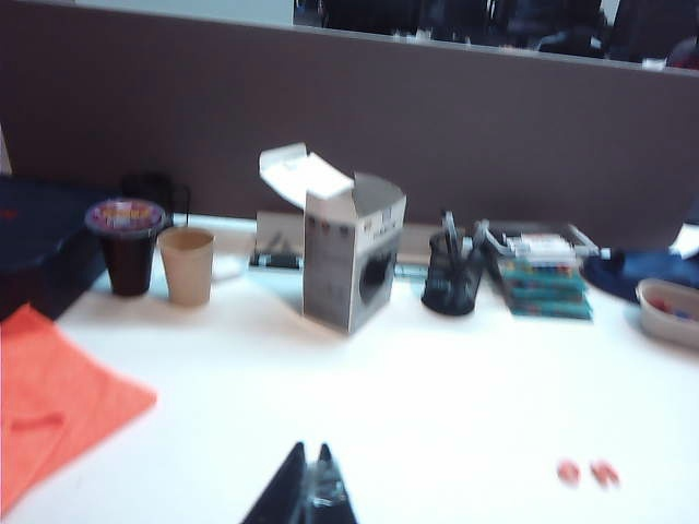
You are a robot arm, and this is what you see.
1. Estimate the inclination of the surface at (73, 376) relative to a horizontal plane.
around 0 deg
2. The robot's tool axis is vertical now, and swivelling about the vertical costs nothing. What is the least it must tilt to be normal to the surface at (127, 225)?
around 10 deg
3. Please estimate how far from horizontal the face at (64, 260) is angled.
around 90 deg
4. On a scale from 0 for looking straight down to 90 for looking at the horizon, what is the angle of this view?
around 62 deg
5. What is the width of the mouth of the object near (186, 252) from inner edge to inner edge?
around 6.2 centimeters
